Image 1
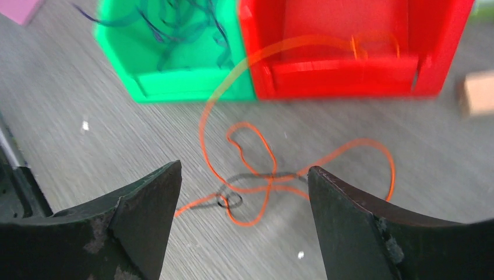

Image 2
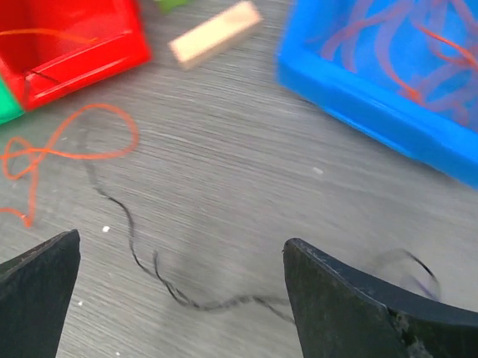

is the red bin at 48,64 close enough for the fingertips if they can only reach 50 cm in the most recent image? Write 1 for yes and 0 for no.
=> 1
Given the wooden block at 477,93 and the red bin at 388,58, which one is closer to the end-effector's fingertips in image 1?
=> red bin
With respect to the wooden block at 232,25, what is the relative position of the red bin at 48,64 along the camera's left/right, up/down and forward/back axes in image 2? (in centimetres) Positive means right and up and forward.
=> [-15.3, -3.5, -0.7]
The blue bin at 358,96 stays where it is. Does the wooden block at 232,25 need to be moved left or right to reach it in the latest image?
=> right
